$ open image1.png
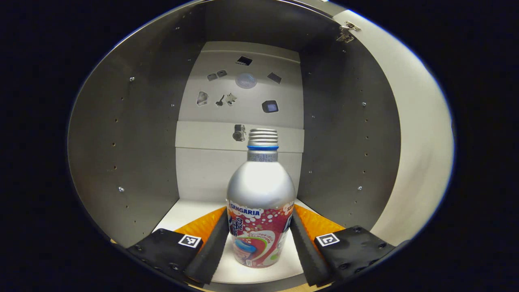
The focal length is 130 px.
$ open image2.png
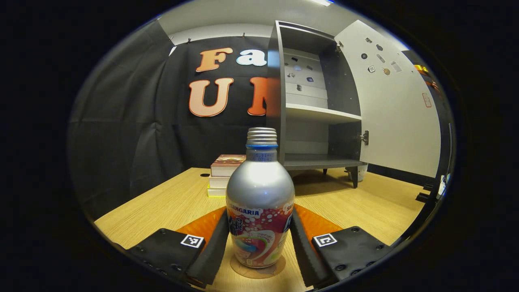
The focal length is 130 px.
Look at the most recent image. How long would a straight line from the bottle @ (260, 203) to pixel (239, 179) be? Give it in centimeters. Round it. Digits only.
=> 3
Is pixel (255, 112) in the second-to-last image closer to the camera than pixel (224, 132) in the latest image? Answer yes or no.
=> Yes.
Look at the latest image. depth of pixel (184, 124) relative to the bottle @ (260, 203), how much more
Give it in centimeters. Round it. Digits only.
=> 70
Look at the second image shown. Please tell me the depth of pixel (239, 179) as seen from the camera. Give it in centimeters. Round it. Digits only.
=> 10
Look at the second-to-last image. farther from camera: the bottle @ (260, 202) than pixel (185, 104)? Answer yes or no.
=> No.
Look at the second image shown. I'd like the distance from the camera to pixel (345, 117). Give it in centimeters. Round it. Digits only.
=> 42
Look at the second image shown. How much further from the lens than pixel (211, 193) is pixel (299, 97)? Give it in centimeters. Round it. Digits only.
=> 26
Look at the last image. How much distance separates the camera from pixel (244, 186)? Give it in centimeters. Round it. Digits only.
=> 10
